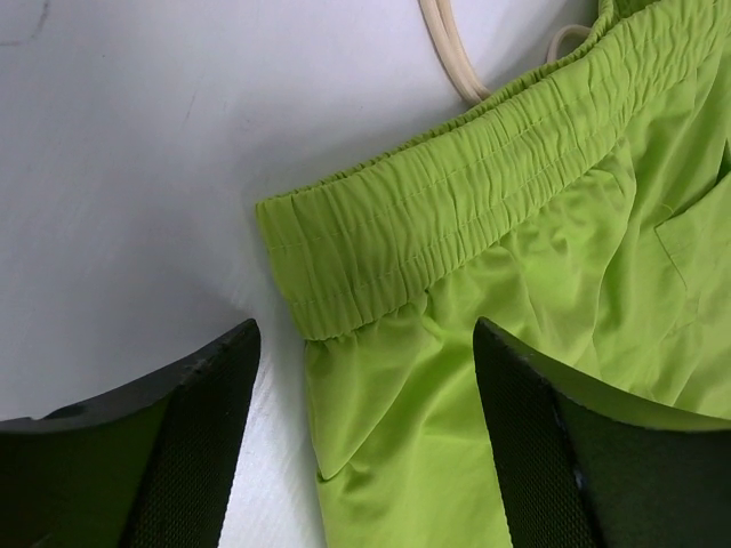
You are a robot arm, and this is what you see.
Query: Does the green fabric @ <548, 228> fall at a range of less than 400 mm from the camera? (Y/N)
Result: Y.
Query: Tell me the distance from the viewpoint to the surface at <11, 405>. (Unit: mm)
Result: Around 122 mm.
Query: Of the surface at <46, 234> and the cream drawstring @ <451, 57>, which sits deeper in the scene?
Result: The cream drawstring @ <451, 57>.
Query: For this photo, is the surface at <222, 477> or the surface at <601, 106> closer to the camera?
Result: The surface at <222, 477>.
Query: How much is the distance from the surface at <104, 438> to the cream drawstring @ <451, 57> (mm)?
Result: Around 187 mm.
